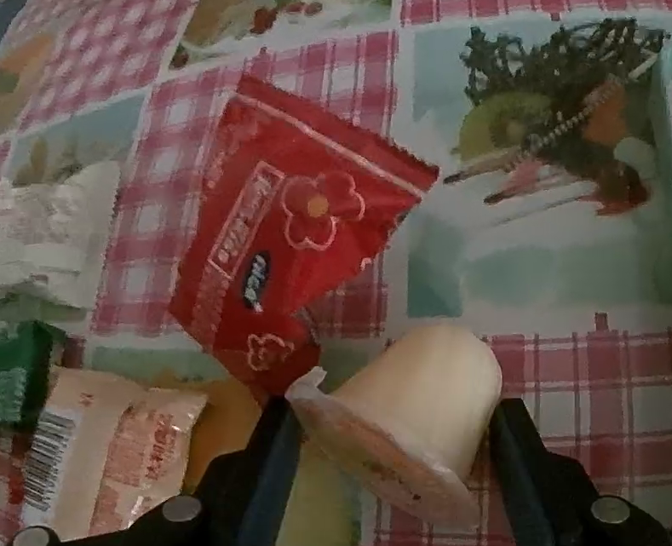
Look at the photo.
- Identify whichever of the pale jelly cup at [415, 413] and point [336, 91] lies farther from the camera. Use a full sentence.
- Ranking the pale jelly cup at [415, 413] and point [336, 91] by depth, the farther comes out as point [336, 91].
- How far does point [323, 416] lie from the point of view of this shot? I need it in mm. Roughly is fine. Tell me briefly.
- In camera coordinates, point [323, 416] has a depth of 106 millimeters.
- Camera distance of point [526, 130]? I need it in mm. Roughly is fine. Tell me briefly.
- Looking through the camera, point [526, 130] is about 158 millimeters away.
- how far away is point [200, 512] from the camera in this shot
I need it in mm. Roughly is fine. Tell me briefly.
- The camera depth at point [200, 512] is 76 millimeters.
- So how far away from us is point [147, 105] in this picture? I need it in mm. Roughly is fine. Tell me briefly.
- The depth of point [147, 105] is 234 millimeters.
- How far off is point [448, 363] from whoever took this picture? I need it in mm. Roughly is fine. Tell me briefly.
- Point [448, 363] lies at roughly 110 millimeters from the camera.
- What's the distance to point [429, 378] from the camera position? I need it in mm. Roughly is fine. Tell me briefly.
- Point [429, 378] lies at roughly 106 millimeters from the camera.
- What's the straight distance from the pale jelly cup at [415, 413] over to point [336, 91]? I need it in mm. Roughly is fine. Use a full sentence.
- Measured in 3D, the distance from the pale jelly cup at [415, 413] to point [336, 91] is 135 millimeters.
